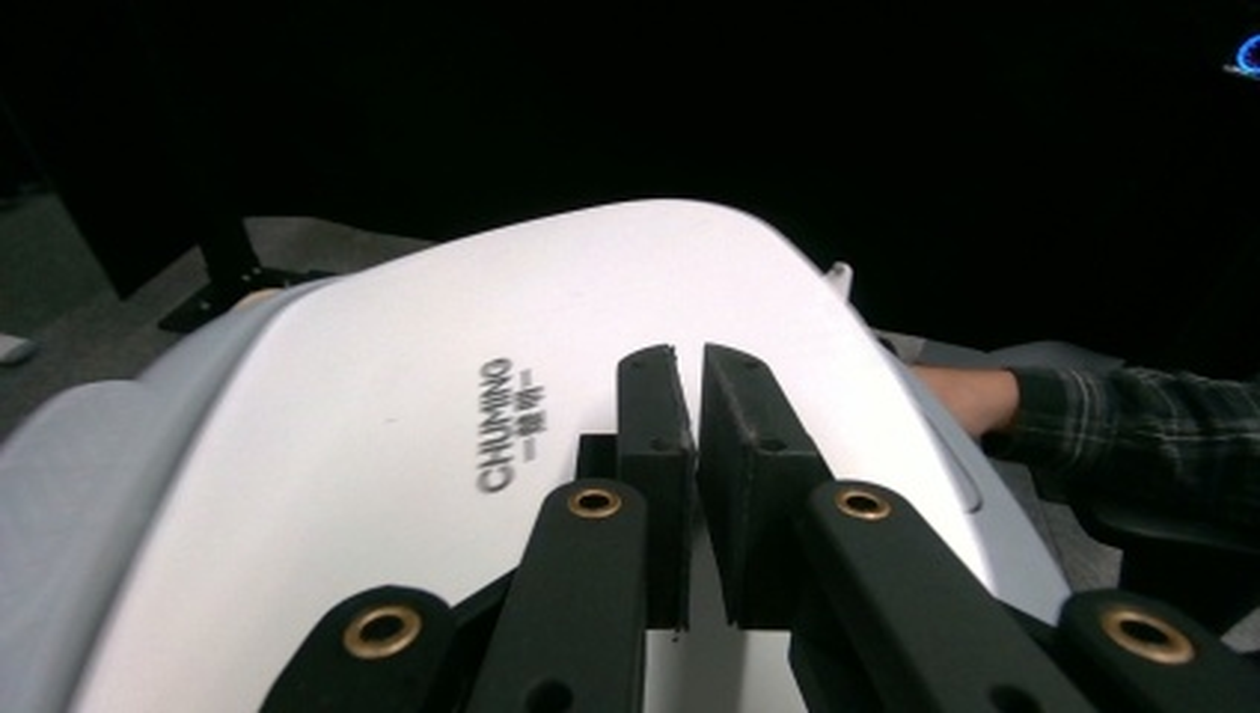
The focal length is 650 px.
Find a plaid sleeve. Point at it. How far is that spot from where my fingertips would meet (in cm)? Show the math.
Where the fingertips would meet: pixel (685, 399), depth: about 11.4 cm
Plaid sleeve: pixel (1148, 429), depth: about 40.8 cm
Ahead = object depth - fingertip depth = 40.8 - 11.4 = 29.4 cm
Right of the fingertips: about 32.1 cm
Down from the fingertips: about 3.9 cm
Total distance = sqrt(ahead^2 + right^2 + down^2) = sqrt(29.4^2 + 32.1^2 + 3.9^2) = 43.7 cm
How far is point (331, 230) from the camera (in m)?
1.85
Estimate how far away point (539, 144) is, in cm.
140.2
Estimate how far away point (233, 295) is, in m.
1.59
